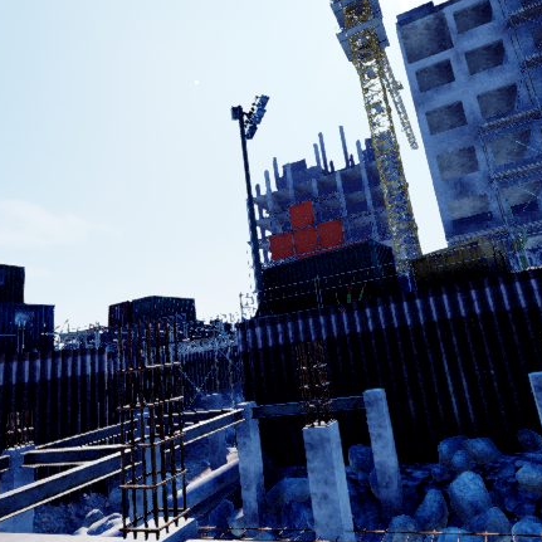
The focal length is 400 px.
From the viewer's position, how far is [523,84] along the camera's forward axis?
27929mm

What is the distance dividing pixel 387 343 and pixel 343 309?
7.20 ft

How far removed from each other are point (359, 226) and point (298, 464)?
49.2 meters

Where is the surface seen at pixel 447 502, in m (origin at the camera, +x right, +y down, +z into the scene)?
(5.34, 6.90, 12.18)

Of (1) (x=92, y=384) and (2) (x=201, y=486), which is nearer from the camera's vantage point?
(2) (x=201, y=486)

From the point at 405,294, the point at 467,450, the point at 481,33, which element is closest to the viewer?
the point at 467,450

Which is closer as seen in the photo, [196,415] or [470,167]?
[196,415]

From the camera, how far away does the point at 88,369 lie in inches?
833

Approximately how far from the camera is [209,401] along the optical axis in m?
22.0

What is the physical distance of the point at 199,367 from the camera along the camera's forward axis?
115 feet

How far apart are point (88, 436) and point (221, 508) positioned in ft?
18.9

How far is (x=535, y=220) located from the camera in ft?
87.8

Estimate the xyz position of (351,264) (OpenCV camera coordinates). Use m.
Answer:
(3.68, -0.33, 17.73)

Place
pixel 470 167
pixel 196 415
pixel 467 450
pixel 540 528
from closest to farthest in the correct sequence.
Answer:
1. pixel 540 528
2. pixel 467 450
3. pixel 196 415
4. pixel 470 167

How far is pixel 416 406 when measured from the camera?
48.7ft

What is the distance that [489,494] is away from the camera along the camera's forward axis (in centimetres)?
1146

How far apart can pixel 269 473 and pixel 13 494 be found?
10532 mm

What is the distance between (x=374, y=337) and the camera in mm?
15775

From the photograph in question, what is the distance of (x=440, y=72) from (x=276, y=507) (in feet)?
115

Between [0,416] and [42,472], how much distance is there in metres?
3.09

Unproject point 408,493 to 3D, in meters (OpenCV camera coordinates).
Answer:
(4.43, 7.02, 13.00)

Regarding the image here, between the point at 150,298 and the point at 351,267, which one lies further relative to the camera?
the point at 150,298

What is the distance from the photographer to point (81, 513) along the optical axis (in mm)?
19075
